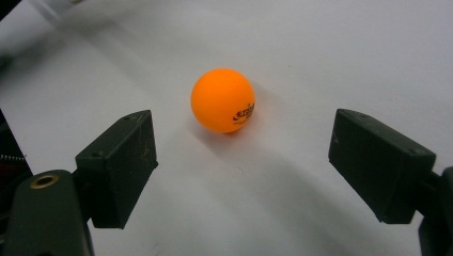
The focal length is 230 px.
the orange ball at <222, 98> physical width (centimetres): 3.7
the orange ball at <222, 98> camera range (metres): 0.127
